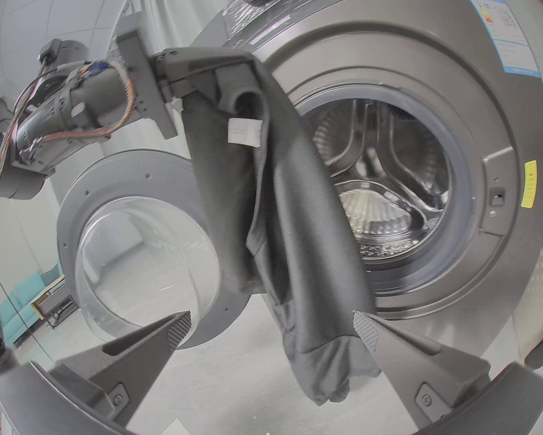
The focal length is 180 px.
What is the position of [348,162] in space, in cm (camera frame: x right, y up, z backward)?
(21.7, 15.5, -46.5)

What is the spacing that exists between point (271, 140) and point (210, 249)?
25.0 cm

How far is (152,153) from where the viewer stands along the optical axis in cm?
26.5

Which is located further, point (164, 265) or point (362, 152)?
point (362, 152)

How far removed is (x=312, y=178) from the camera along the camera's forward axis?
13.2 centimetres

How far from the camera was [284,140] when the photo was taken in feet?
0.426

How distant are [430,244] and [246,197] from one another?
301 millimetres

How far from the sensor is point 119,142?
1.911 metres

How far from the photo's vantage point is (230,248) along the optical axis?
0.525 feet

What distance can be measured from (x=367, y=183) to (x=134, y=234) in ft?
1.896

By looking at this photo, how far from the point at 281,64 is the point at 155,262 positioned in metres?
0.389

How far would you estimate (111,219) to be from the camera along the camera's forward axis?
0.250m

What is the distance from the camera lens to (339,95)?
17.4 cm

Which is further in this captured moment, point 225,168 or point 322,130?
point 322,130

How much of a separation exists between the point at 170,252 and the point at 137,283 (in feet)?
0.355

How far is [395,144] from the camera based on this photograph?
0.374m

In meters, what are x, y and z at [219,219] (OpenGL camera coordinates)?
(-0.045, -0.002, -0.151)

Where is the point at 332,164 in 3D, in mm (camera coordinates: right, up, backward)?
(182, 161, -502)

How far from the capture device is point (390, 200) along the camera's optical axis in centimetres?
45.0

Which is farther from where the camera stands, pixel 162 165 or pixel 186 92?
pixel 162 165

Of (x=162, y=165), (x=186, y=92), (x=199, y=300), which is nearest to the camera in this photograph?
(x=186, y=92)

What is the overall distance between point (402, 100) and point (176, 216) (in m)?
0.363

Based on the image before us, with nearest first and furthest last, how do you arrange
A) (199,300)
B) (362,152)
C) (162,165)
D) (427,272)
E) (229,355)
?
1. (427,272)
2. (162,165)
3. (199,300)
4. (362,152)
5. (229,355)
